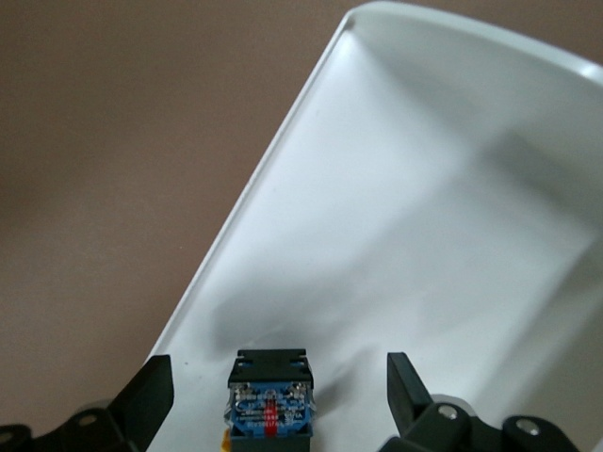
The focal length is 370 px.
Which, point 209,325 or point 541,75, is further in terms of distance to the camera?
point 209,325

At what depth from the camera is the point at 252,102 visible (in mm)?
296

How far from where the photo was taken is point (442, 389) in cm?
19.5

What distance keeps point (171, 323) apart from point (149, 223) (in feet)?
0.521

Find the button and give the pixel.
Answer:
[271, 400]

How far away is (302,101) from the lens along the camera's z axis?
158mm

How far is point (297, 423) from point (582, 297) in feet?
0.544

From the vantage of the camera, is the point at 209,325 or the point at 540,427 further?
the point at 209,325

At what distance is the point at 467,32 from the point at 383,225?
0.086 metres

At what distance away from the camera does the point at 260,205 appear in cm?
16.4

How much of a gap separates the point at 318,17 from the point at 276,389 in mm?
272

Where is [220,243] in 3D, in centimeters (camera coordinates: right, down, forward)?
(-3.8, 0.7, 16.6)

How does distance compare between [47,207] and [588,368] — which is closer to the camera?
[588,368]

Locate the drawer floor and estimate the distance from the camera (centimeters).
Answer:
(452, 236), 18.3 centimeters

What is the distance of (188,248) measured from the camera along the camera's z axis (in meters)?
0.312

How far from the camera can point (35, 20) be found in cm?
27.8

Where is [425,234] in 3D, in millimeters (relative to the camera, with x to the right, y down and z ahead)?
(60, 4, 181)

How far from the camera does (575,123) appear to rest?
14.7cm

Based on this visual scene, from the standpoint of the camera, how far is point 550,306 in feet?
0.640
